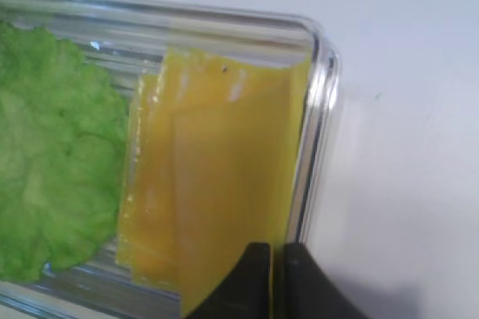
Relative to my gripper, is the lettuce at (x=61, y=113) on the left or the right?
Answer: left
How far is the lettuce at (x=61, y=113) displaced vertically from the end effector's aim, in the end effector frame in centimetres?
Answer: up 3
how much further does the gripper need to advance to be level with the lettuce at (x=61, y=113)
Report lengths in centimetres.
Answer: 9
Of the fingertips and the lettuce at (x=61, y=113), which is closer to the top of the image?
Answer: the lettuce at (x=61, y=113)
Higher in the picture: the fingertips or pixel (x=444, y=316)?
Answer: the fingertips
